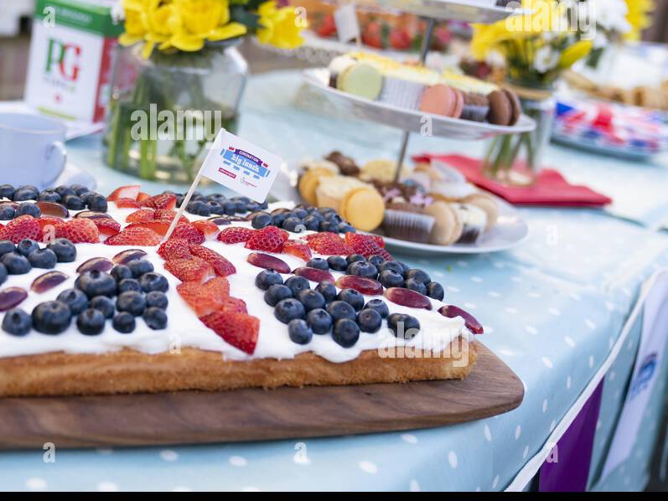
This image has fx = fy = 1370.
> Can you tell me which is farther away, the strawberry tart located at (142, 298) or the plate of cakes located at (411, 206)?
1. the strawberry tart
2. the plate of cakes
2
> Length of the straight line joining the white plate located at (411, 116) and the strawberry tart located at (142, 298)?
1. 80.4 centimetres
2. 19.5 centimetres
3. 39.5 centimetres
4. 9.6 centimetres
3
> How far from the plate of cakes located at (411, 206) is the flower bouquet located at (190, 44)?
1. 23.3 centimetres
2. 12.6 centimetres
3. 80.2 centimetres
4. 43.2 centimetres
1
